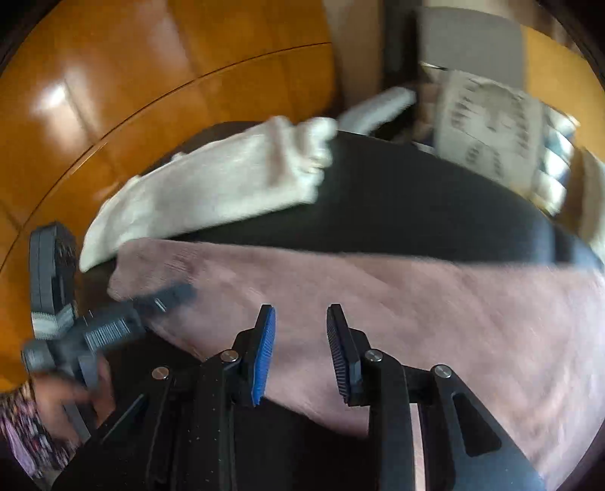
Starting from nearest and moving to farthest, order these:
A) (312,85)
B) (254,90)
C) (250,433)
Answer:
1. (250,433)
2. (254,90)
3. (312,85)

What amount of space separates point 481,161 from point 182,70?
37.47 inches

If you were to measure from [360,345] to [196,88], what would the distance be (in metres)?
0.866

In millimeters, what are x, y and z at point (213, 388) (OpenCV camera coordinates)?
(-27, 44, 61)

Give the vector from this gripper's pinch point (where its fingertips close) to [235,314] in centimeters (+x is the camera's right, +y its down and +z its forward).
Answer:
(-5.3, 1.5, 4.9)

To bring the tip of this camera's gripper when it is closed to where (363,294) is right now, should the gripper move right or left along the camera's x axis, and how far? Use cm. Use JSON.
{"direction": "right", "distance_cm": 4.8}

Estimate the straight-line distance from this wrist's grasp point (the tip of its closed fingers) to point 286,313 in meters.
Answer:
0.047

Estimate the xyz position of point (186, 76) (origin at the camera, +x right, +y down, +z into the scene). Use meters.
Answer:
(-0.372, -0.582, 0.538)

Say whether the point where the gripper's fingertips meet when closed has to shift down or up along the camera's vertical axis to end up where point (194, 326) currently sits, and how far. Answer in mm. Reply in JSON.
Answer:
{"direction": "down", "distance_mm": 28}

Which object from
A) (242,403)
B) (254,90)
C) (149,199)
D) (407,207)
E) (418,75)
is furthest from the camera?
(254,90)

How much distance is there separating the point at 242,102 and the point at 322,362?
92.3 centimetres

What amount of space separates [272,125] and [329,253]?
0.896 ft

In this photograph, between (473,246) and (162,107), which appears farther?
(162,107)

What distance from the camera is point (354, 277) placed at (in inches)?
7.07

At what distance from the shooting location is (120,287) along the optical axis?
233mm

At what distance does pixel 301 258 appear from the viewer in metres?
0.200

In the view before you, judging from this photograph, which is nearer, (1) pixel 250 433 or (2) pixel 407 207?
(1) pixel 250 433

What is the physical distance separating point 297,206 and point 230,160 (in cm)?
13.7

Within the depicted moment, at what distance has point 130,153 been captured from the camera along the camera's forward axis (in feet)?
1.811

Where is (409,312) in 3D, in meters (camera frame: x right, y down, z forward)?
(0.080, 0.045, 0.149)

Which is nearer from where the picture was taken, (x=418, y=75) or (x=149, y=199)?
(x=149, y=199)

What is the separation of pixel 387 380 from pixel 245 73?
0.975 metres

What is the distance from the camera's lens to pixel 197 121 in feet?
2.190

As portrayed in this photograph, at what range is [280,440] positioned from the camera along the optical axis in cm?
12.4

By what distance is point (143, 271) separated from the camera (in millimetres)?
239

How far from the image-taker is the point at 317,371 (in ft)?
0.458

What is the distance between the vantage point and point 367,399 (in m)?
0.067
